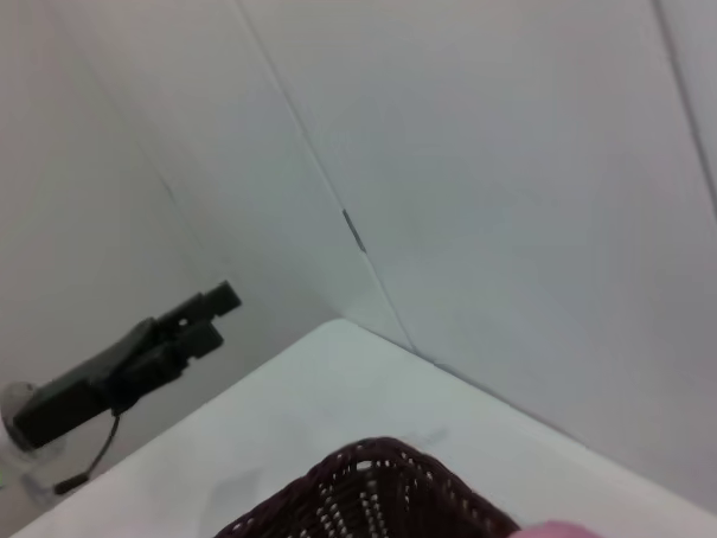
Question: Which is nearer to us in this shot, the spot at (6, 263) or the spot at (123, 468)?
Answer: the spot at (123, 468)

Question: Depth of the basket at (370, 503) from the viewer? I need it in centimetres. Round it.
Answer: 49 cm

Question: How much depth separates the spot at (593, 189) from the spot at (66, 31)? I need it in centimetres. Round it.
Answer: 71 cm

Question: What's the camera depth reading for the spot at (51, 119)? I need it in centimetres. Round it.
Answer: 109 cm

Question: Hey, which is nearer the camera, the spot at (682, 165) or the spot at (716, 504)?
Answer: the spot at (682, 165)

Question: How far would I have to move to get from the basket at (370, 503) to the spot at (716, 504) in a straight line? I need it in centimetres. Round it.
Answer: 22 cm

